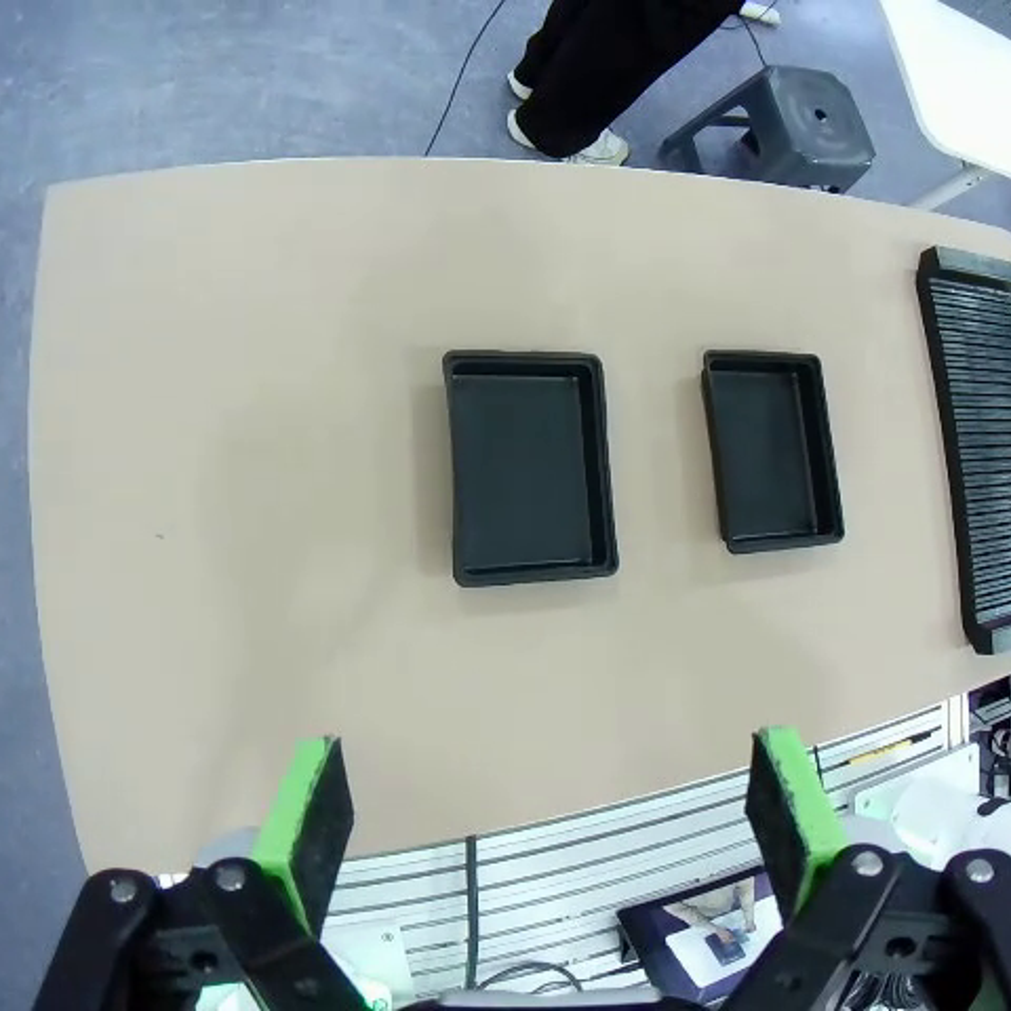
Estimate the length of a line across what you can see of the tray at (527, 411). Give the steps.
Actual size ≈ 13.0 cm
Opposite edges: (453, 470), (607, 463)
Size in the image = √((607 - 453)² + (470 - 463)²) = 154 px
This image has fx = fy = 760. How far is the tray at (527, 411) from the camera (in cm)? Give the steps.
Distance from the camera = focal length · actual size / size in the image = 760 · 13.0 / 154 = 64.2 cm
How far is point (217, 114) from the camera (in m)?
1.388
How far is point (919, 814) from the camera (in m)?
0.858
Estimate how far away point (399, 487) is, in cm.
60.9
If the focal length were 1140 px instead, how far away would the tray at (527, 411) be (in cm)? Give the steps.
Distance from the camera = focal length · actual size / size in the image = 1140 · 13.0 / 154 = 96.2 cm
